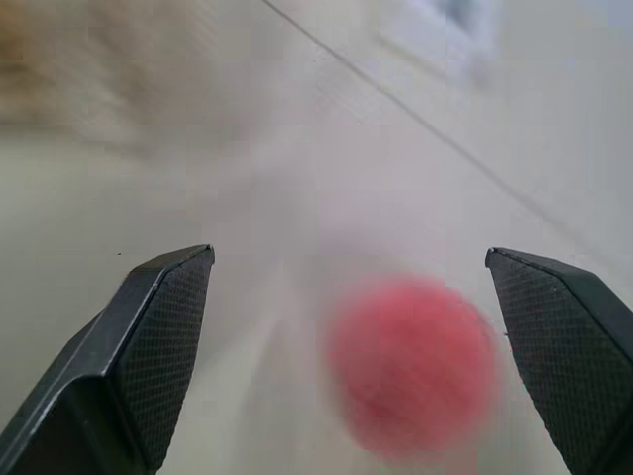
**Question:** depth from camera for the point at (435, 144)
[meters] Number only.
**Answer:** 0.239

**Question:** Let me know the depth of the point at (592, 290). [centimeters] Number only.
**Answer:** 7.0

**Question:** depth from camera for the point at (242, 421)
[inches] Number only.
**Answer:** 4.8

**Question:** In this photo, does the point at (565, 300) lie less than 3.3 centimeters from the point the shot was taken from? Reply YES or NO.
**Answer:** NO

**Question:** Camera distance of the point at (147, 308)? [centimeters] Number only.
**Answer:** 6.6

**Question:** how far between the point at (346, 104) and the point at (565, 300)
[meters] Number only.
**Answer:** 0.180

